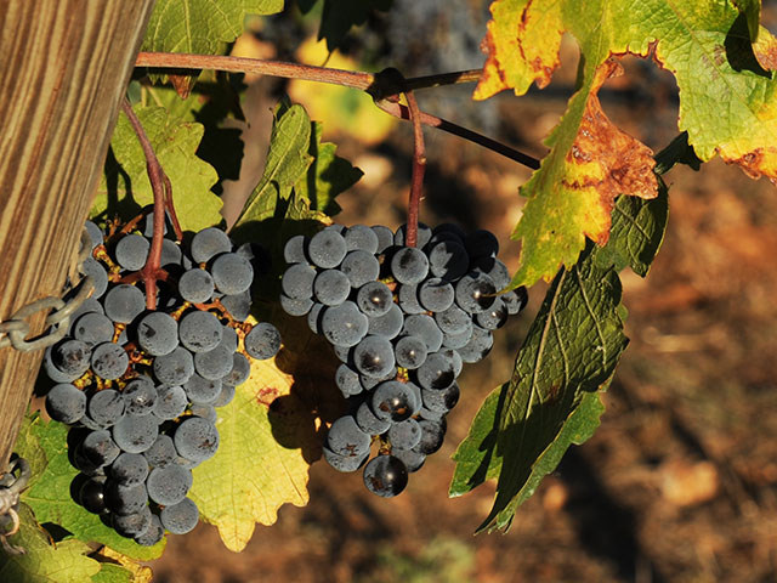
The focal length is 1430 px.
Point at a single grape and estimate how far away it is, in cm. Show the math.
Position in the image: (385, 476)
Endpoints: (364, 471), (407, 480)
Apparent span = sqrt((407 - 364)^2 + (480 - 471)^2) = 44 px
True span: about 1.4 cm
Depth = focal length * true span / apparent span = 1430 * 1.4 / 44 = 45.5 cm
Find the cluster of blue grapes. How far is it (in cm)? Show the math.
Position in the image: (153, 373)
Endpoints: (117, 531), (194, 235)
Apparent span = sqrt((194 - 117)^2 + (531 - 235)^2) = 306 px
True span: about 9.2 cm
Depth = focal length * true span / apparent span = 1430 * 9.2 / 306 = 43.0 cm
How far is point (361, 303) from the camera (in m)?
0.433
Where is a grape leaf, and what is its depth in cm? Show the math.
Position in the image: (560, 367)
Endpoints: (482, 527), (662, 187)
Apparent span = sqrt((662 - 482)^2 + (527 - 187)^2) = 385 px
True span: about 12.3 cm
Depth = focal length * true span / apparent span = 1430 * 12.3 / 385 = 45.7 cm
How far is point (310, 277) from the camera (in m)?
0.435
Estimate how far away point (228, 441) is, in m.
0.484
